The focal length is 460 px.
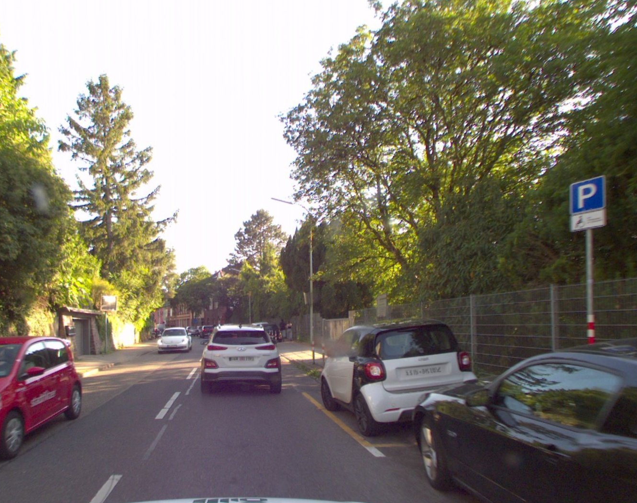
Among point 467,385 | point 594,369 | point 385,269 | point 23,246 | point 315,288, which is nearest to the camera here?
point 594,369

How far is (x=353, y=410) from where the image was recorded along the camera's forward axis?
6.81m

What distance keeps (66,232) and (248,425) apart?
33.2 feet

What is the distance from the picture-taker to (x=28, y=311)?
42.3 ft

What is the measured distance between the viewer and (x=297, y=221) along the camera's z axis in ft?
63.1

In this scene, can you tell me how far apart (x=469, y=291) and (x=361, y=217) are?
8.30 meters

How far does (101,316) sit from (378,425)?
2197 centimetres

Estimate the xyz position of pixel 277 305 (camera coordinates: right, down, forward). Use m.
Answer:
(-4.02, 4.86, 42.24)

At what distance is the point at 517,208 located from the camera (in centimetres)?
1216

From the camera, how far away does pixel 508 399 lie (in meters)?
3.52

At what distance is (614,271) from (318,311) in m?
22.8

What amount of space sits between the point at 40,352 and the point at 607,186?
8.98 meters

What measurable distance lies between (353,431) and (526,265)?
16.2ft

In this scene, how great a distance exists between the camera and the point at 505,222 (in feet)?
39.9

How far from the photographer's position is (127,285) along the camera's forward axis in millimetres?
32608

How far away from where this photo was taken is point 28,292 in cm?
1292

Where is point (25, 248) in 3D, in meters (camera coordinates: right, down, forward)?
(-7.95, -0.17, 11.38)

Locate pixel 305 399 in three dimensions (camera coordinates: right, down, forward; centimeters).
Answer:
(-31, 300, 938)

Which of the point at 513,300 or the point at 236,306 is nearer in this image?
the point at 513,300

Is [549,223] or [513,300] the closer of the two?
[549,223]

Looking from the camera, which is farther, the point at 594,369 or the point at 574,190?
the point at 574,190

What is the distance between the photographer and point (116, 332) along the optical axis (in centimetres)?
2880

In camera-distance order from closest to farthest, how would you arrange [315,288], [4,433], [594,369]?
1. [594,369]
2. [4,433]
3. [315,288]
